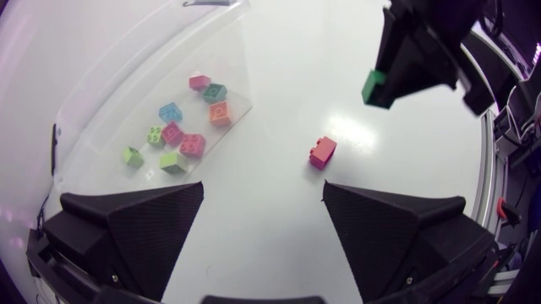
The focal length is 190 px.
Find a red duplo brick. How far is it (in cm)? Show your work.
Position in the image: (322, 152)
Endpoints: (313, 165), (330, 138)
Size in pixels = √((330 - 313)² + (165 - 138)²) = 32 px
Real size ≈ 4.1 cm
Depth = focal length × real size / size in pixels = 190 × 4.1 / 32 = 24.3 cm
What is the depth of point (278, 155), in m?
0.27
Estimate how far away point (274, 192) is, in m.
0.24
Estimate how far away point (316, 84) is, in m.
0.32
